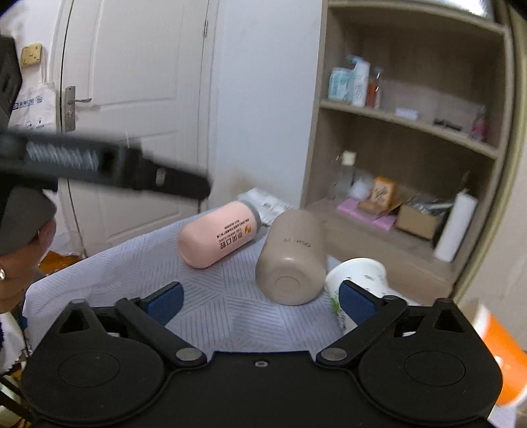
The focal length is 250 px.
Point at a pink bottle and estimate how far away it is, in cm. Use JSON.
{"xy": [222, 230], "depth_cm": 29.7}
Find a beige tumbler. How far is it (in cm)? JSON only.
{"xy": [291, 260], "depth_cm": 23.4}
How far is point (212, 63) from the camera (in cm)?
112.9
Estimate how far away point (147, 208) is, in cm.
124.8
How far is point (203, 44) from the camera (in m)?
1.03
